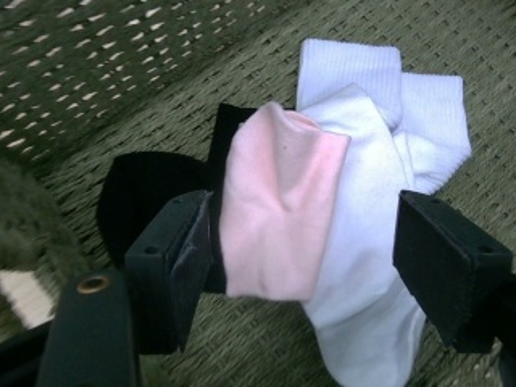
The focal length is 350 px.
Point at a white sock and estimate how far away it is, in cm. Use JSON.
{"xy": [339, 63], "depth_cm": 24.1}
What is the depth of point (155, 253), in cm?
7.0
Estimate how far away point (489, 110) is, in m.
0.257
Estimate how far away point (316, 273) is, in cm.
16.8
